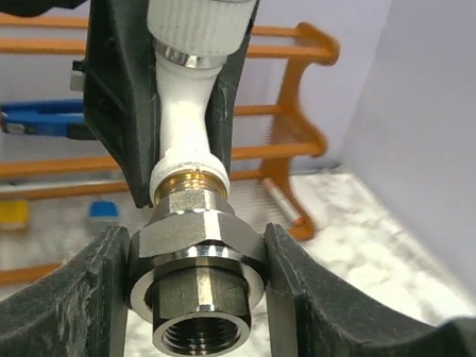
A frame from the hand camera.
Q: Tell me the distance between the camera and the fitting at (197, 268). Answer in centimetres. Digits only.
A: 11.9
